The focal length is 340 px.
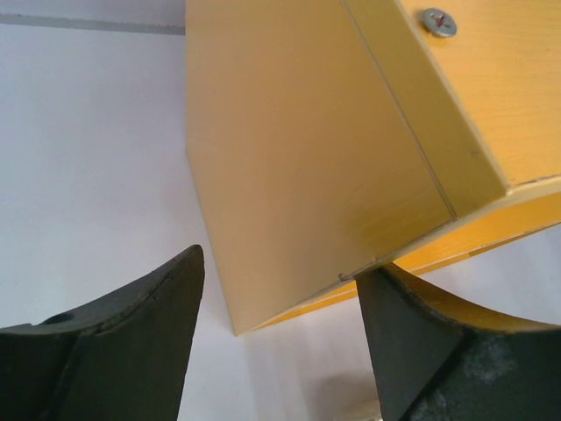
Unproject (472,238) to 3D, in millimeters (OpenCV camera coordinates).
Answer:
(139, 20, 248)

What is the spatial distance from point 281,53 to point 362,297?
98 millimetres

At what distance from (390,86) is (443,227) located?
0.112ft

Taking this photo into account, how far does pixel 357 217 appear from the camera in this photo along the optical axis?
10.4cm

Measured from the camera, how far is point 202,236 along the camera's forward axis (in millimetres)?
398

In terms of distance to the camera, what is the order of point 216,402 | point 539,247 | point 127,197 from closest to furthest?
point 216,402 < point 127,197 < point 539,247

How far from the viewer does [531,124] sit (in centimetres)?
6.7

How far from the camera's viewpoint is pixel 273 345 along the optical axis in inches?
14.53

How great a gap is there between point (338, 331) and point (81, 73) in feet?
1.521

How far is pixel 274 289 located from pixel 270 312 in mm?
28

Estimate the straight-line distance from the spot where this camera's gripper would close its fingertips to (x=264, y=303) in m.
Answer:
0.087

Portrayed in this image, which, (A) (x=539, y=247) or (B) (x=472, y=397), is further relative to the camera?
(A) (x=539, y=247)

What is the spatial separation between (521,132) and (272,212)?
0.397 feet

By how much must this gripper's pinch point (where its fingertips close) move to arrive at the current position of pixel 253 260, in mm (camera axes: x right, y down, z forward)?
(-17, 14, 76)

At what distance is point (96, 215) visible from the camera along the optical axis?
1.236ft

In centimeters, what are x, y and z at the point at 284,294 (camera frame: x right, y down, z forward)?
(0.1, 4.4, 18.2)

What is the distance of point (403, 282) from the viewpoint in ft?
0.319

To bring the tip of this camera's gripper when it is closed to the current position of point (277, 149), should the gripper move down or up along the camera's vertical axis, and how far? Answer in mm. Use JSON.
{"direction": "up", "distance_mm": 46}

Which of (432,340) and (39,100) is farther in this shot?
(39,100)

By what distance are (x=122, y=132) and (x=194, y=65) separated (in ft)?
0.630

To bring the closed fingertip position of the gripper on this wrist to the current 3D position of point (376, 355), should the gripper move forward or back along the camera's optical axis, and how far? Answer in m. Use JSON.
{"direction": "back", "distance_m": 0.034}

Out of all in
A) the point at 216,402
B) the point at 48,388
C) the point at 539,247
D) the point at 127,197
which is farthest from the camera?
the point at 539,247

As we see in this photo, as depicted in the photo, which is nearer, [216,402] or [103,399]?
[103,399]

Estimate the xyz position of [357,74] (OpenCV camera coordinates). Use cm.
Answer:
(1.9, -3.5, 8.8)

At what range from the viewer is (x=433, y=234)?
79mm

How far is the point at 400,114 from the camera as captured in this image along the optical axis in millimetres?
78

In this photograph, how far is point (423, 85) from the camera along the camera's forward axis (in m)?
0.070
